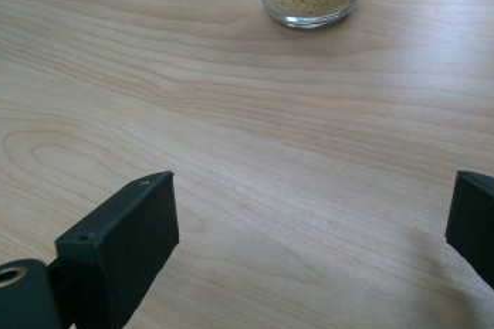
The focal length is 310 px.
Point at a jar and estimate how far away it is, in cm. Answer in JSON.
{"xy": [305, 12], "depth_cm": 16.6}
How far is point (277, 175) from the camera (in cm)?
13.1
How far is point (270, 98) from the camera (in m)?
0.15
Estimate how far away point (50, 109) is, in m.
0.17
